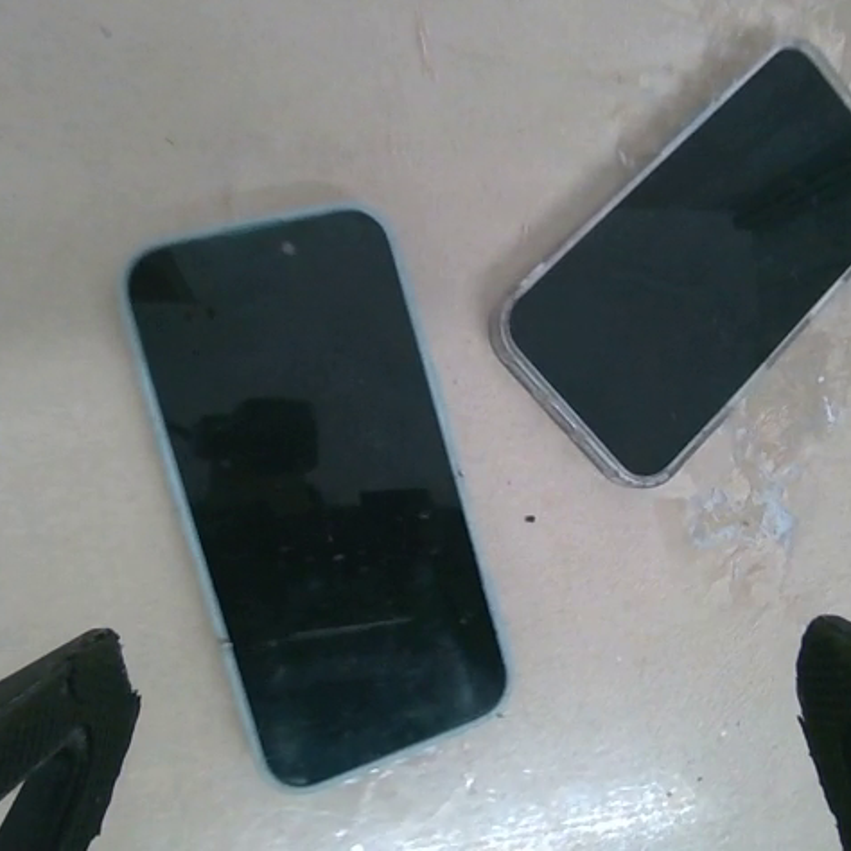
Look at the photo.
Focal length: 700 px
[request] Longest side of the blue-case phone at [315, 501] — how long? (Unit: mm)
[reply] 147 mm
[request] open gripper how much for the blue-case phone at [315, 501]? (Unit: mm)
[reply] 73 mm
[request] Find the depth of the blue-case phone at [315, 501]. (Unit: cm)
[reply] 18.7 cm
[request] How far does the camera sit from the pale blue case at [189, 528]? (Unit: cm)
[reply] 17.9 cm
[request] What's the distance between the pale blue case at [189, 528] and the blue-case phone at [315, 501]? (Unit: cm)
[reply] 3.2 cm
